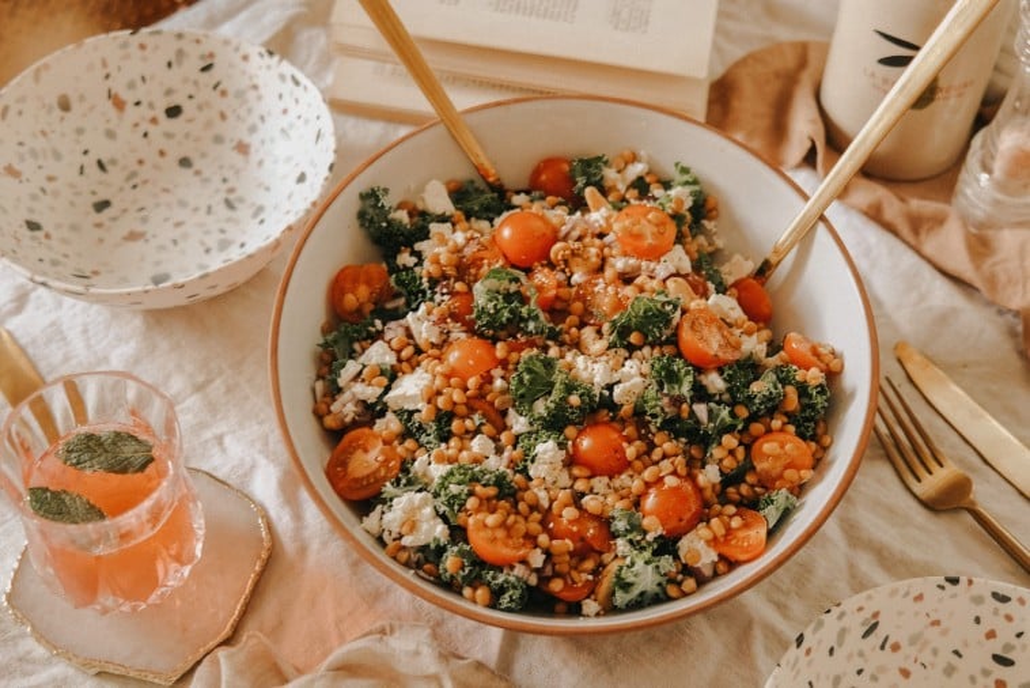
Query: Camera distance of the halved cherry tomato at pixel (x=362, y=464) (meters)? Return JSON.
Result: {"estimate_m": 0.695}
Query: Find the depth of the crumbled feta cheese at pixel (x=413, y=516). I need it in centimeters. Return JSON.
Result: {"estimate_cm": 67.7}
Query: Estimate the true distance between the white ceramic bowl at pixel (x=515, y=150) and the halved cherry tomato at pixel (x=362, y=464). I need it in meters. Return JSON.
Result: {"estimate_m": 0.203}
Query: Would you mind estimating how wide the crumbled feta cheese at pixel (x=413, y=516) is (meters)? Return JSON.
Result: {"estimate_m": 0.030}
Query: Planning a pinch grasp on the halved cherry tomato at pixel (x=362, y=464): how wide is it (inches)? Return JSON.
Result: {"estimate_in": 1.1}
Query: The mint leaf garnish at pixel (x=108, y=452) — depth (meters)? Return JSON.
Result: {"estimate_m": 0.691}
